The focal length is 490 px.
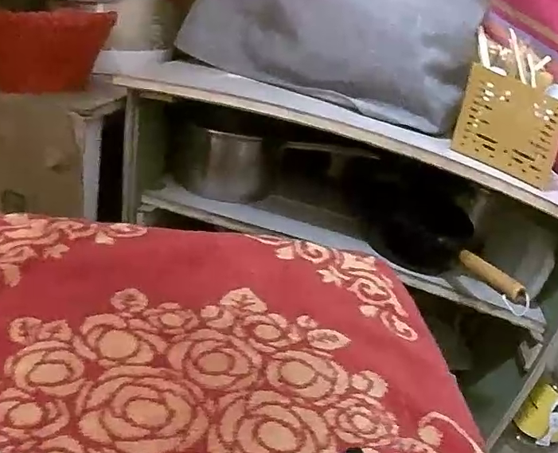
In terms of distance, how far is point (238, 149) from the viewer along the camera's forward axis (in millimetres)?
781

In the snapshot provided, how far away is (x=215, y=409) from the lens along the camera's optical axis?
23.0cm

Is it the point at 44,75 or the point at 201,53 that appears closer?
the point at 44,75

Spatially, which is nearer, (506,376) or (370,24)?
(370,24)

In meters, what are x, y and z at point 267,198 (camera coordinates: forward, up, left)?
(0.851, 0.048, 0.020)

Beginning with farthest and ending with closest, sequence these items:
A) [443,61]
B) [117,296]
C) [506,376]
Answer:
[506,376] > [443,61] > [117,296]

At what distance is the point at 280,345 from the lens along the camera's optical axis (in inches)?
11.30

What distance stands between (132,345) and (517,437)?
1003 mm

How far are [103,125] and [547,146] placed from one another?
61.7cm

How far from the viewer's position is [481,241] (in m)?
0.812

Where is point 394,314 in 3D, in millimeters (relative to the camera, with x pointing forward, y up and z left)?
(347, -61, -85)

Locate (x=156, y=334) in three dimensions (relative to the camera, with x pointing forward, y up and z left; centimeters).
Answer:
(27.0, -6.2, 7.0)

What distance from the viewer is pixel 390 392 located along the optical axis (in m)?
0.269

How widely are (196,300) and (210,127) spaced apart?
1.727 ft

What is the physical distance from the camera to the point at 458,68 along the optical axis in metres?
0.665

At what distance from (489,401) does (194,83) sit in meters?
0.739

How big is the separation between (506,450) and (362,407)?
2.960ft

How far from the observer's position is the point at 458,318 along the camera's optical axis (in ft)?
3.302

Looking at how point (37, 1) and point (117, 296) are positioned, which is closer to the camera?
point (117, 296)

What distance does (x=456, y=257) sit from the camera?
0.675 metres

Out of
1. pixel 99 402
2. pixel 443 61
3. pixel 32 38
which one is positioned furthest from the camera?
pixel 443 61

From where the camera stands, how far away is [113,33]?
2.643ft

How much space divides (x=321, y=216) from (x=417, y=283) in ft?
0.669
